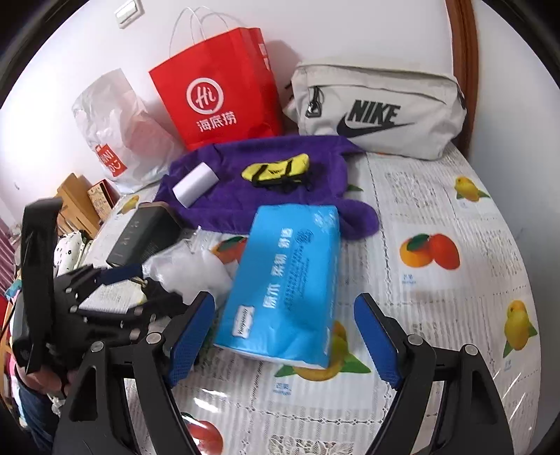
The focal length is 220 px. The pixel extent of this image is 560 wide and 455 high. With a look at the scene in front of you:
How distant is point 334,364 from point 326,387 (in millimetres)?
24

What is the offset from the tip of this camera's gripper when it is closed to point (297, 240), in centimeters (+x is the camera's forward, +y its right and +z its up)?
(6.5, 1.0, 3.5)

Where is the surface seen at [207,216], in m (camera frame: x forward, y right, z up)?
(0.290, -0.109, 0.031)

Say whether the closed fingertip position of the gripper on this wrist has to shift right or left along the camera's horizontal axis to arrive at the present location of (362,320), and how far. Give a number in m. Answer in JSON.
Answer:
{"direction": "right", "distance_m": 0.040}

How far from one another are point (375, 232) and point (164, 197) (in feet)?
1.227

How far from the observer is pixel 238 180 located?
14.90 inches

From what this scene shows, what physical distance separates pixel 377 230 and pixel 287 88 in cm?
39.8

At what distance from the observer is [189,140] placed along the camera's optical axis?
17.44 inches

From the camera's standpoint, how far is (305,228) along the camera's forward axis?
202 mm

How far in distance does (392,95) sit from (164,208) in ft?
1.373

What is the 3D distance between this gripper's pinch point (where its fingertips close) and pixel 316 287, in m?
0.042

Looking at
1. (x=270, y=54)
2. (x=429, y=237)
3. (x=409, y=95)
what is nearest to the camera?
(x=429, y=237)

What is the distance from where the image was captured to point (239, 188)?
36.2 cm

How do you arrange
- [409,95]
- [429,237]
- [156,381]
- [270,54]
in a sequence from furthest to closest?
[270,54], [409,95], [429,237], [156,381]

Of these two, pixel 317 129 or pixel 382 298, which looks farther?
pixel 317 129

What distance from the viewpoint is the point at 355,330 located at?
0.187m

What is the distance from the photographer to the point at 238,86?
1.068ft

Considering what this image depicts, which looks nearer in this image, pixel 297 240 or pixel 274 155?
pixel 297 240

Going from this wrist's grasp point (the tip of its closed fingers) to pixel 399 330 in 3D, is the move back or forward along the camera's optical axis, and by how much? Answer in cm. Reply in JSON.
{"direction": "back", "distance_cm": 5.2}

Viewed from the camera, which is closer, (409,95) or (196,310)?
(196,310)

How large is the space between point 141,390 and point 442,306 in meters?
0.251

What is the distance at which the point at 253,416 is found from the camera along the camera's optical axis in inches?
5.93

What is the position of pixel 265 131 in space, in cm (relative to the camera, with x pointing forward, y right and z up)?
(40.2, -4.0, 21.8)

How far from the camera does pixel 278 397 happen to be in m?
0.160

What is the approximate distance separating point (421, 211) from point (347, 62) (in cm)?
29.1

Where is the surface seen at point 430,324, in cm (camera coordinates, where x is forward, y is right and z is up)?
(16.7, 14.6, -8.7)

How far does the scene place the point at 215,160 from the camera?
438mm
